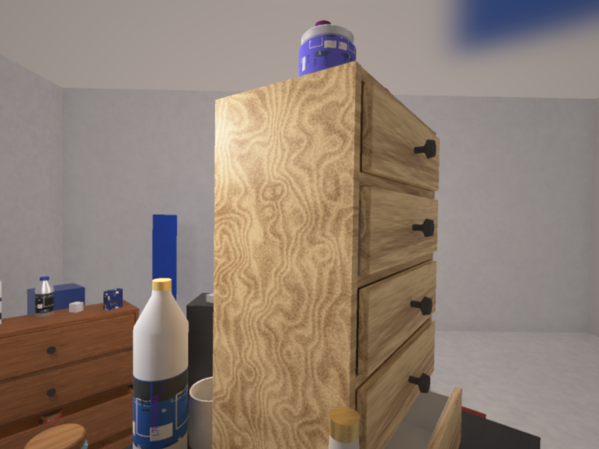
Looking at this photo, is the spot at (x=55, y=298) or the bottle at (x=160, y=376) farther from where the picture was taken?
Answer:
The spot at (x=55, y=298)
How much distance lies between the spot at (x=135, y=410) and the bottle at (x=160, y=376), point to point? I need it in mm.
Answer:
76 mm
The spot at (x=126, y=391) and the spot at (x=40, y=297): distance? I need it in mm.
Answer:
550 mm
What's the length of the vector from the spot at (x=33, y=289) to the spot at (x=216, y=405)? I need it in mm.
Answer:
2301 mm
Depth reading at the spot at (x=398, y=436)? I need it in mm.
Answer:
614 mm
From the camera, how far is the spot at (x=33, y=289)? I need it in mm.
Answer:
2139 mm
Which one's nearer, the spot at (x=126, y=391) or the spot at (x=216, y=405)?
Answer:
The spot at (x=216, y=405)
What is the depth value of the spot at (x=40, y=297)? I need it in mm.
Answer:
1319 mm
